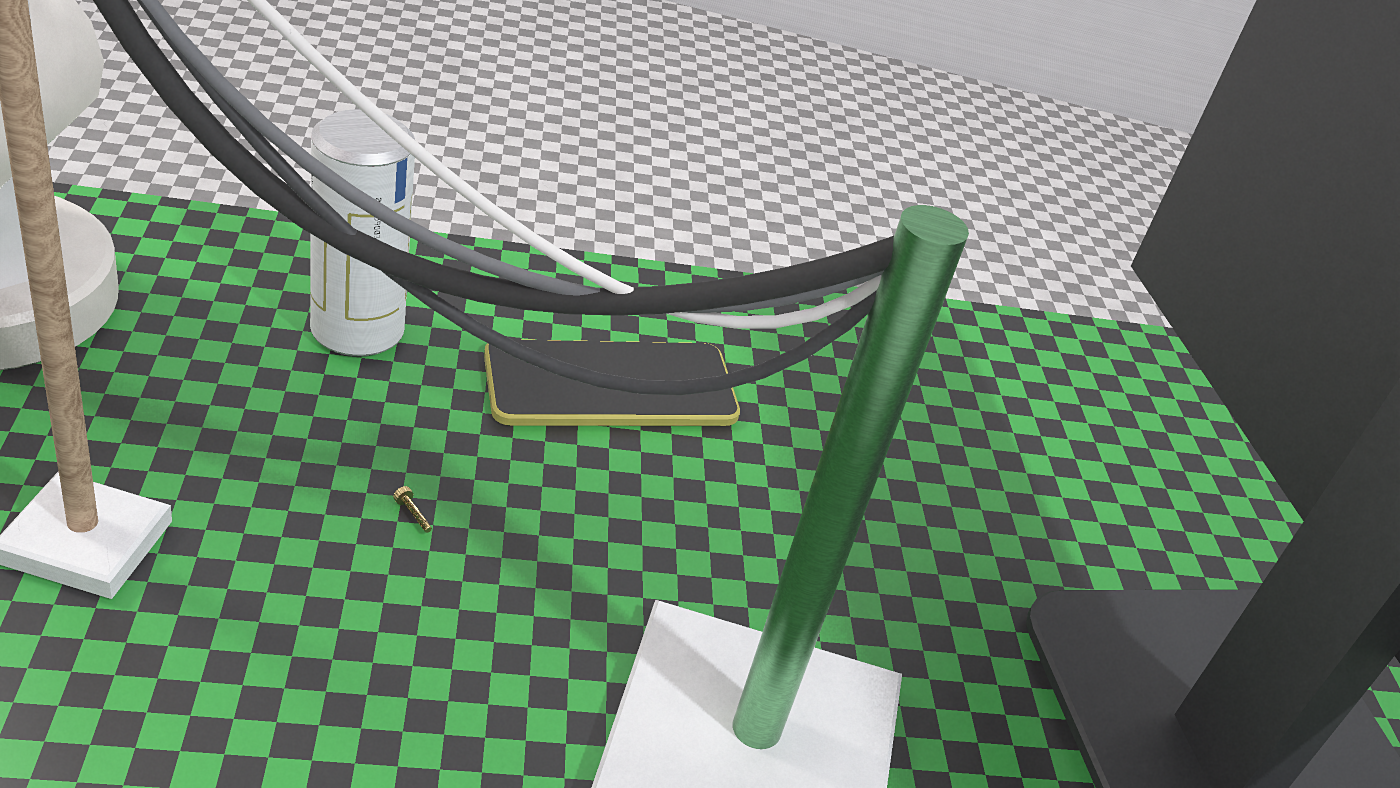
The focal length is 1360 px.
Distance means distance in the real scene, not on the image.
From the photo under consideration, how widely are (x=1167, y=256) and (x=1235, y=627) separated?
0.21 m

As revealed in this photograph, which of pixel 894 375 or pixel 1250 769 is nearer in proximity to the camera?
pixel 894 375

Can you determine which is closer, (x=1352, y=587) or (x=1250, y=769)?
(x=1352, y=587)

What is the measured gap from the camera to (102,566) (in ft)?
2.01

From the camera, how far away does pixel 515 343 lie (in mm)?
509

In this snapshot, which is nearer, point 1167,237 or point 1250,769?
point 1250,769

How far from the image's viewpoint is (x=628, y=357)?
2.656ft

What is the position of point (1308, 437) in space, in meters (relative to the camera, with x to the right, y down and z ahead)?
(0.279, 0.020, 0.624)

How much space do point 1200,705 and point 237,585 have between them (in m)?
0.46

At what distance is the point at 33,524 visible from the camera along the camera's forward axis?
624 mm

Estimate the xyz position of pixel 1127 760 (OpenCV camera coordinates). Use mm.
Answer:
(203, 174, 645)

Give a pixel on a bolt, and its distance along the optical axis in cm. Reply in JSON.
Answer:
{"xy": [405, 499], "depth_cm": 69.1}

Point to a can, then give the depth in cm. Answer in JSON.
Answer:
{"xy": [338, 280], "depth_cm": 73.9}

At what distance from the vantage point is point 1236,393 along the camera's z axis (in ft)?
2.22

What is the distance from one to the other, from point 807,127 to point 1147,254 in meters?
1.98

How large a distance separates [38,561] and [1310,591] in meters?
0.56

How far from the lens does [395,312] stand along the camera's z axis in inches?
30.23

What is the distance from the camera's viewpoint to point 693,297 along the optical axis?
47.4 cm

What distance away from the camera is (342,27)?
2.64 meters
